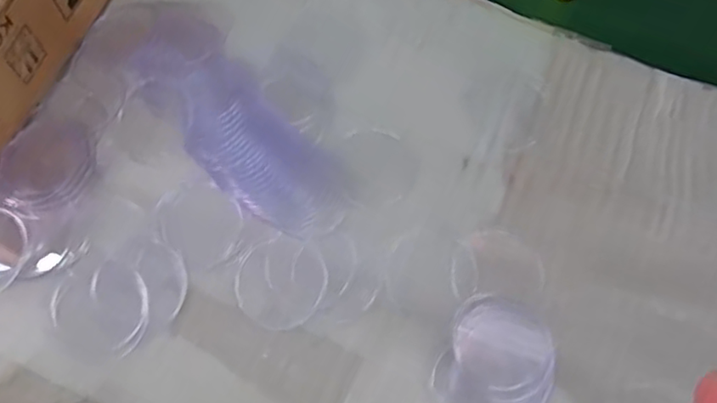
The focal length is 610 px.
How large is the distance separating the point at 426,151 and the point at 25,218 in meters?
0.199

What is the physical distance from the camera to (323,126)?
31.2cm

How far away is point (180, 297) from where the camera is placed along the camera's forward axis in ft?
0.948

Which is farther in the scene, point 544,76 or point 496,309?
point 544,76

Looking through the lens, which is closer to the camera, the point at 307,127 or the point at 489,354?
the point at 489,354

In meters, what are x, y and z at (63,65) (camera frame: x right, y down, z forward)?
(-0.156, -0.072, 0.323)

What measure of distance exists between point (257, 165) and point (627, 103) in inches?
7.65

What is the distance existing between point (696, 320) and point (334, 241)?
0.175 metres

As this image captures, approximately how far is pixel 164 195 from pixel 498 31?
0.646ft

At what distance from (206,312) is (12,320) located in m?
0.090

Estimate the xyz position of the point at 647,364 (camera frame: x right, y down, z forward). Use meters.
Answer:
(0.134, 0.075, 0.282)

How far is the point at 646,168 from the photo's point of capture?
1.008ft

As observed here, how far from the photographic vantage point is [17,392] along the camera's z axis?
27.7 centimetres

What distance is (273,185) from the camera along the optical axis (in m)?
0.300

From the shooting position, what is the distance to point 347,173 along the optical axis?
306mm

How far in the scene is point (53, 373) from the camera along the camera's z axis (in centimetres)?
27.9

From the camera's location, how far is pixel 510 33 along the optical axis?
1.087 ft

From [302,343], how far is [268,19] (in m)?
0.170

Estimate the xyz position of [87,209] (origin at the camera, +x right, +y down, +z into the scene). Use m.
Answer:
(-0.134, 0.004, 0.301)

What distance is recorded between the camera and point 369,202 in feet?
0.991
